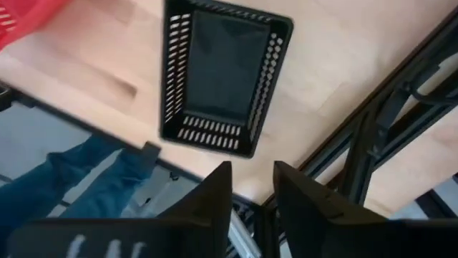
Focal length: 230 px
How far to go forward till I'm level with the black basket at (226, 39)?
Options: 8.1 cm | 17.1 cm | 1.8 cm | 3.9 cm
17.1 cm
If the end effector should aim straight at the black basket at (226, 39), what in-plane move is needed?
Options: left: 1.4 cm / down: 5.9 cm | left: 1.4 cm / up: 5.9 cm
left: 1.4 cm / up: 5.9 cm
